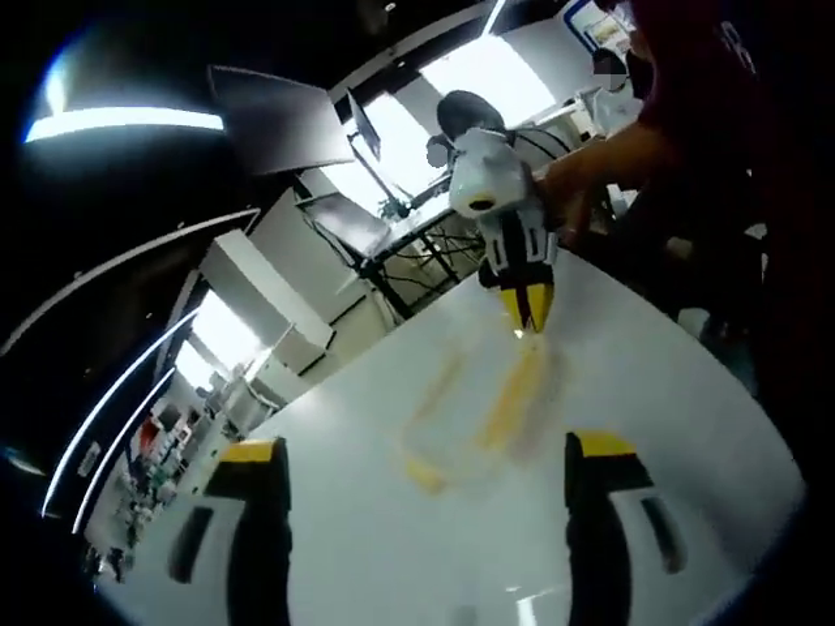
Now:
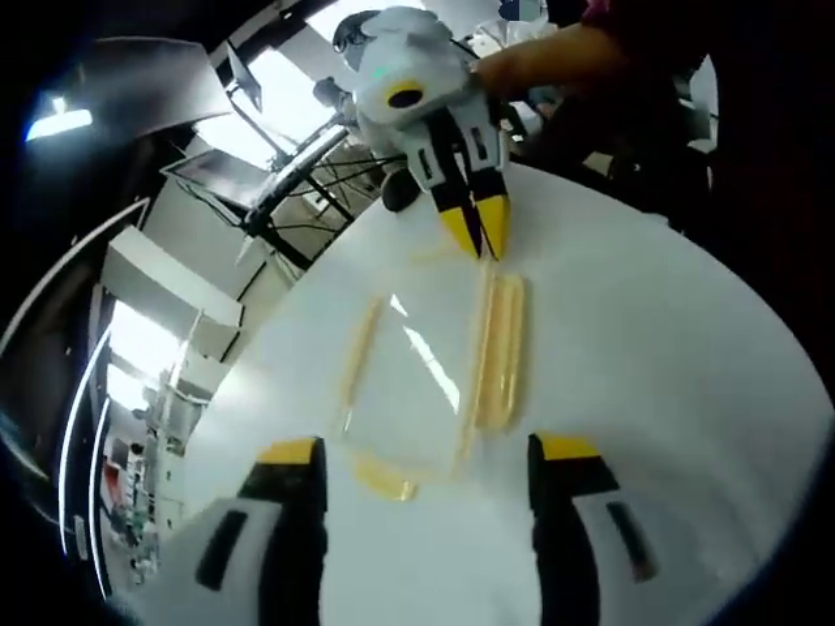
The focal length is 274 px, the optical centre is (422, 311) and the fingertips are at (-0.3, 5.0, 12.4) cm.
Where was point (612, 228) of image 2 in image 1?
[634, 323]
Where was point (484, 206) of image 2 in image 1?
[532, 290]
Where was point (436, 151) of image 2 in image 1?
[505, 243]
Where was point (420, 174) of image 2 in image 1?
[493, 259]
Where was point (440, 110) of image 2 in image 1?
[509, 212]
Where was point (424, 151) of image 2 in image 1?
[497, 242]
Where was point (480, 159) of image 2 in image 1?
[533, 254]
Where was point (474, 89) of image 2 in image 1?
[533, 198]
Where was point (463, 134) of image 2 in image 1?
[524, 232]
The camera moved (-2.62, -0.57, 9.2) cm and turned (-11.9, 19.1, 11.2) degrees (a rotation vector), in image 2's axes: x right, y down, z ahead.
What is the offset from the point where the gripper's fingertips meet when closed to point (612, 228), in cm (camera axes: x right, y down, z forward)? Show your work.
In image 1: (634, 323)
Lens distortion: too large to triangulate
Estimated depth ≈ 17.3 cm
Right of the camera ≈ 15.2 cm
Down from the camera ≈ -6.6 cm
Offset = (right, down, depth) - fingertips = (15.2, -6.6, 17.3) - (-0.3, 5.0, 12.4) = (15.5, -11.6, 4.9) cm
Would closing now pinch that exact spot? no
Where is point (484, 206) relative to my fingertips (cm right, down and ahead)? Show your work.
In image 1: (532, 290)
Lens distortion: too large to triangulate
Estimated depth ≈ 18.7 cm
Right of the camera ≈ 4.6 cm
Down from the camera ≈ -7.7 cm
Offset = (right, down, depth) - fingertips = (4.6, -7.7, 18.7) - (-0.3, 5.0, 12.4) = (4.9, -12.7, 6.3) cm
Would closing now pinch that exact spot? no
